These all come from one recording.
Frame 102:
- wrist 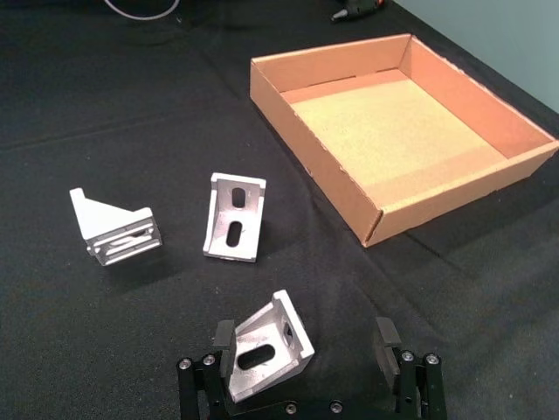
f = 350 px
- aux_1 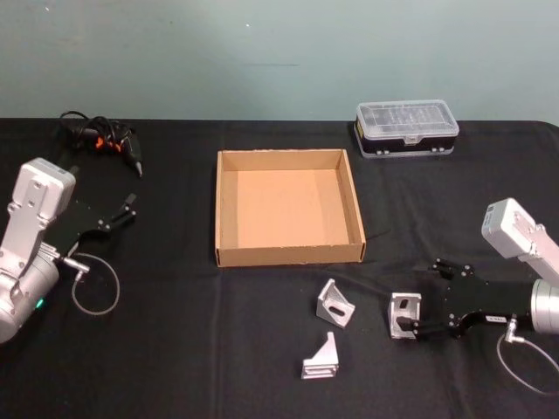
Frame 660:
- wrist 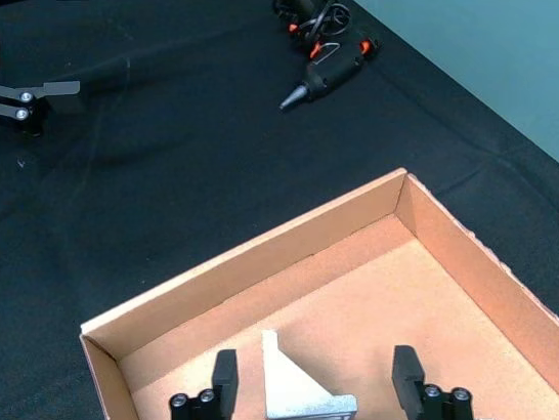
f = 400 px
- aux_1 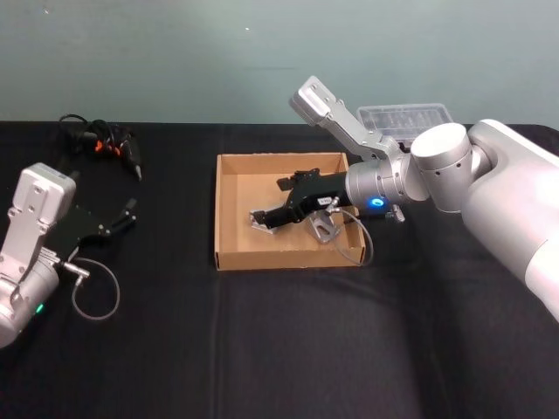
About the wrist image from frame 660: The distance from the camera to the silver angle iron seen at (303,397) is 17.3 cm.
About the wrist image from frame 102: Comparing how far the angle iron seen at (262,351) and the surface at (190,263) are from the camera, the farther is the surface at (190,263).
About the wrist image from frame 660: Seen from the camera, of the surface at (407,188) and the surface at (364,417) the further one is the surface at (407,188).
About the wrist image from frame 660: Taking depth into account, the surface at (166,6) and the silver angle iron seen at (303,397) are 42.5 cm apart.
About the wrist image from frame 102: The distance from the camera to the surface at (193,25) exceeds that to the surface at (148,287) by 21.0 cm.
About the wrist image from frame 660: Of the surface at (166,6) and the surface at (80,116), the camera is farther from the surface at (166,6).
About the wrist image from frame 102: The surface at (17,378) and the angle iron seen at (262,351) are 12.9 cm apart.
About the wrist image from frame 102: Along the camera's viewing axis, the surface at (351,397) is 19.1 cm out.
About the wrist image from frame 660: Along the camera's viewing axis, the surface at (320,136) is 32.0 cm out.
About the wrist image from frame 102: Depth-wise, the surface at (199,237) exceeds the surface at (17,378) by 6.2 cm.
